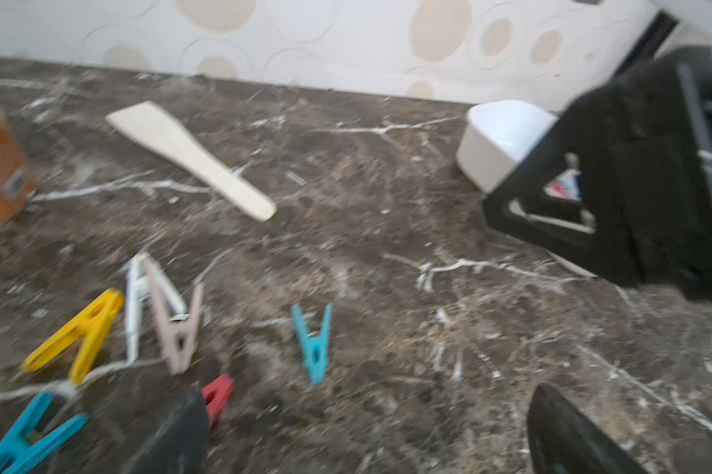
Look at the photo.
[request] With the blue clothespin at 15,456 as the fixed target, is the yellow clothespin at 90,324 moved down or up in the image?
Options: up | down
[reply] down
[request] Which lateral side of the yellow clothespin at 90,324, as seen in the photo, are the fingertips on?
Options: right | left
[reply] right
[request] Which lateral direction should the blue clothespin at 15,456 be displaced in so that it is horizontally centred in the frame, the camera remaining stationary?
Options: right | left
[reply] right
